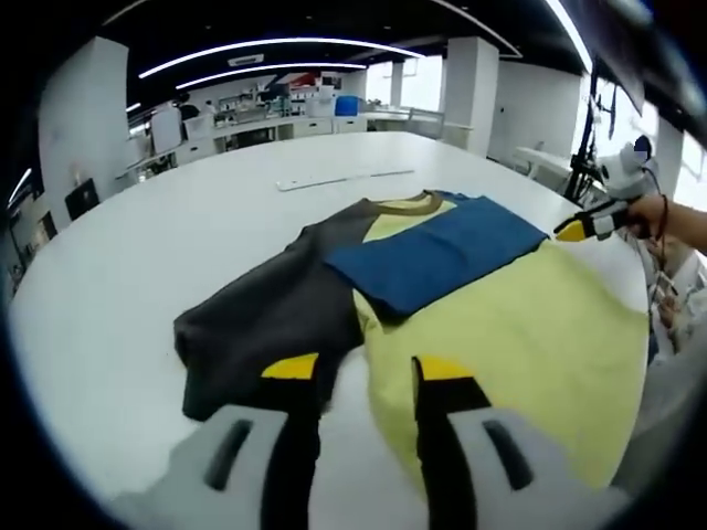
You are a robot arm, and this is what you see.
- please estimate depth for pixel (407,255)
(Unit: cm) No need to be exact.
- 23cm
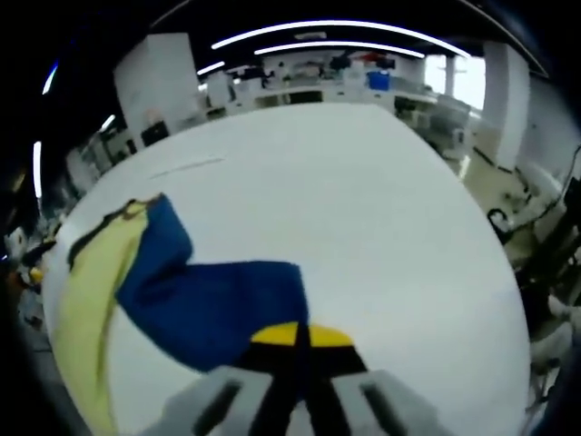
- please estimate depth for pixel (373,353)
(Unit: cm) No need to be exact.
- 9cm
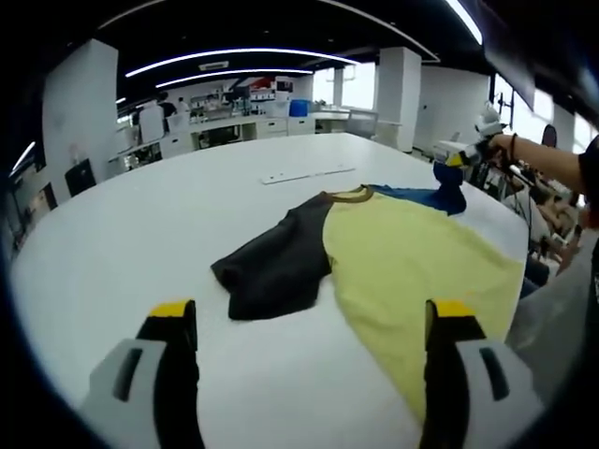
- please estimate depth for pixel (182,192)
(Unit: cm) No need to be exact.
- 46cm
